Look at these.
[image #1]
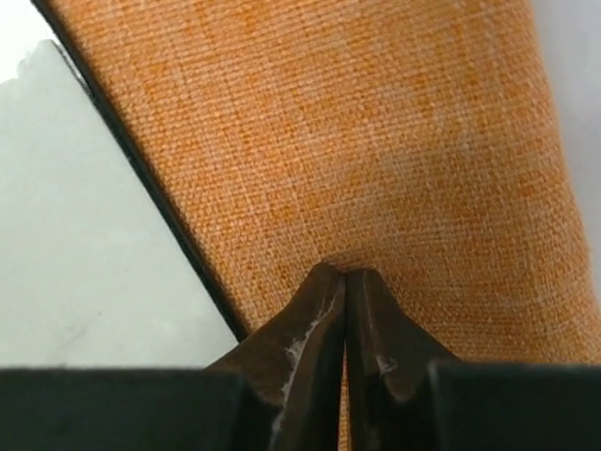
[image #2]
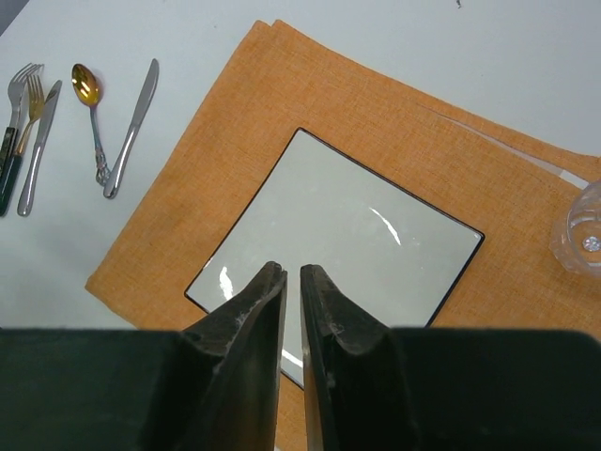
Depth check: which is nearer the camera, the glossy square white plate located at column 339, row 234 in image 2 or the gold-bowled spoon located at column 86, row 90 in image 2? the glossy square white plate
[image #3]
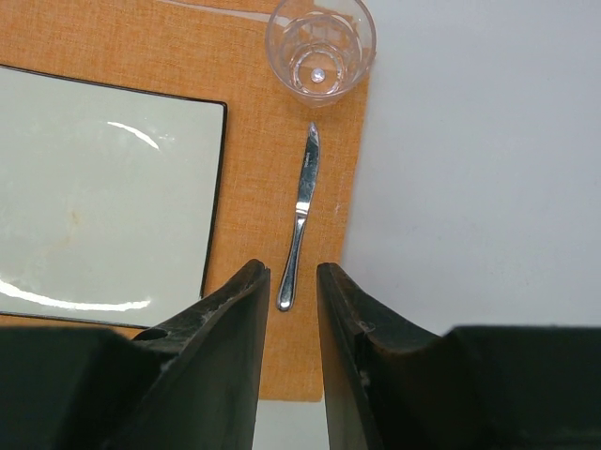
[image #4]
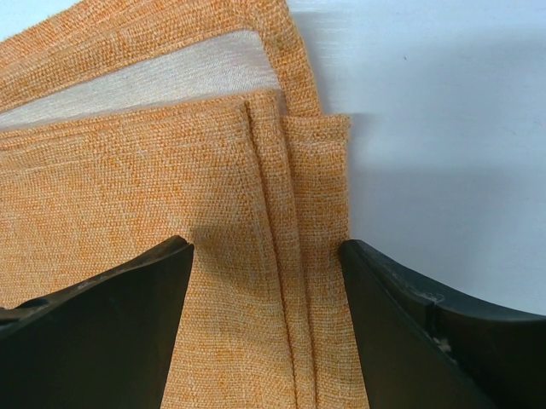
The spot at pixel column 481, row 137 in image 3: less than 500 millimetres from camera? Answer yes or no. yes
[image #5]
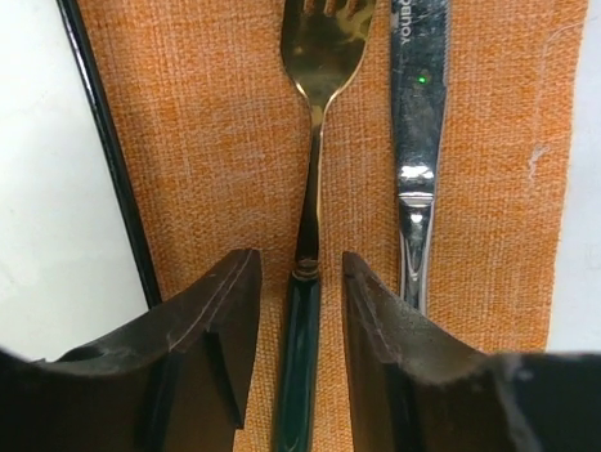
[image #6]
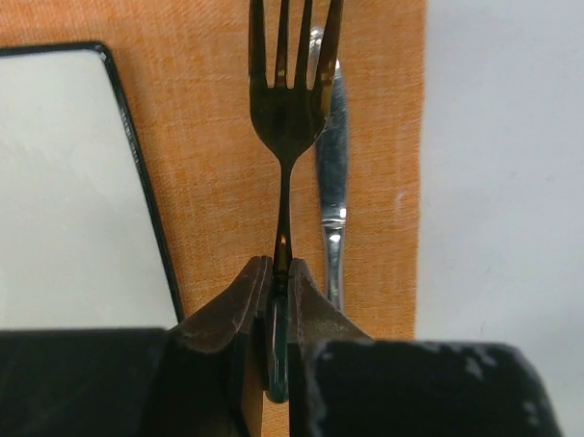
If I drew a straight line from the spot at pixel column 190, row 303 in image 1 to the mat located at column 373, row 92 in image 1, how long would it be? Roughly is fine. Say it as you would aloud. seventy-three millimetres
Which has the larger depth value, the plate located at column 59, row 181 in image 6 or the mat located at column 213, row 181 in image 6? the mat
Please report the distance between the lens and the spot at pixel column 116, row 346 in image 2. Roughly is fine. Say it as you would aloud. thirty-two millimetres
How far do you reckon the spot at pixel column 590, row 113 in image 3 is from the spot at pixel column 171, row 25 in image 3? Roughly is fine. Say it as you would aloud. four hundred sixty-three millimetres
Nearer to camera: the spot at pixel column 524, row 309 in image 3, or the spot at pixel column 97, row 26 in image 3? the spot at pixel column 97, row 26 in image 3
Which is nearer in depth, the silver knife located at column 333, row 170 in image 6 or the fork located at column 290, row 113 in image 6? the fork
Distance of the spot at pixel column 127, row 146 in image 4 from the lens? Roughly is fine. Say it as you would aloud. one hundred fifty-one millimetres
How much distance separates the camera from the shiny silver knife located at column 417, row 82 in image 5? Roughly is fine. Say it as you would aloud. one hundred thirty-eight millimetres
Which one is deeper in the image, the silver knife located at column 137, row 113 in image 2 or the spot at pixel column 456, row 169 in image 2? the silver knife located at column 137, row 113 in image 2
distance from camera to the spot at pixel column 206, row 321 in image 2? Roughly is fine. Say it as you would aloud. eighty-four millimetres
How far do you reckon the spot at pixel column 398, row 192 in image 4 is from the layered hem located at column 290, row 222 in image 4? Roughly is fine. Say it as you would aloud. fifty-three millimetres
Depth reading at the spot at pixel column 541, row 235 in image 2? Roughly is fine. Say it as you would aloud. three hundred forty-four millimetres
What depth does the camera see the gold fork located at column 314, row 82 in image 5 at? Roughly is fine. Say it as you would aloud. one hundred thirty-six millimetres
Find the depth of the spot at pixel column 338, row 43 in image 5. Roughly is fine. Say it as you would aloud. one hundred thirty-two millimetres
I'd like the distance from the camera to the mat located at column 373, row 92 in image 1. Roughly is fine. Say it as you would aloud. one hundred thirty-one millimetres
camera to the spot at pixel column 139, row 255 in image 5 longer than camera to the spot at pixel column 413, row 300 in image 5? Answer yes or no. no
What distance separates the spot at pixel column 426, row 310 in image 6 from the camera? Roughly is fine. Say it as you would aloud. two hundred forty-four millimetres
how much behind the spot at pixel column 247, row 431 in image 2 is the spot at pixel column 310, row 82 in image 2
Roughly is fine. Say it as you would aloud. three hundred fifty millimetres
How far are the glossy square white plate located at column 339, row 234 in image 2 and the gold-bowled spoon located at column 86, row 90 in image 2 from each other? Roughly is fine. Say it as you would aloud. three hundred seventy-four millimetres
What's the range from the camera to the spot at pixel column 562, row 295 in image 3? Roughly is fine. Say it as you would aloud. four hundred fourteen millimetres
